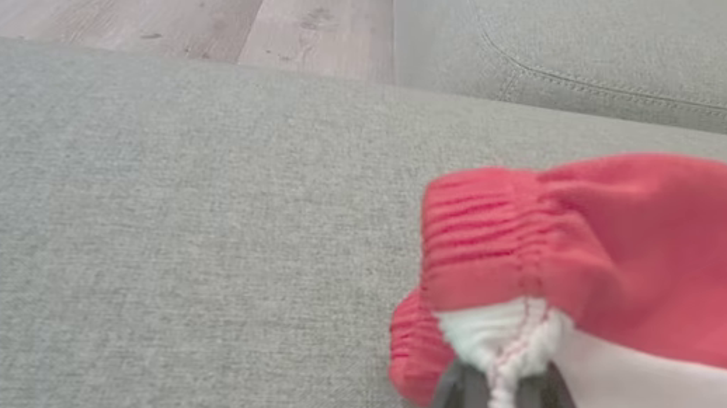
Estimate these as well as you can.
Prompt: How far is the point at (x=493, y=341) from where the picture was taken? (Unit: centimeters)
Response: 9.8 cm

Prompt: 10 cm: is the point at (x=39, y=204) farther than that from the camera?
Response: yep

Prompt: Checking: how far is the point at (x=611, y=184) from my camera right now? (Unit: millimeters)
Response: 115 mm

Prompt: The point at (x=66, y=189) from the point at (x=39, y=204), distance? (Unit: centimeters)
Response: 1.0 cm

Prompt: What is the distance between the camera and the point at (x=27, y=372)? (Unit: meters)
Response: 0.169 m

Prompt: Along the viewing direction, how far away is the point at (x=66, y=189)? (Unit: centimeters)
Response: 23.6 cm

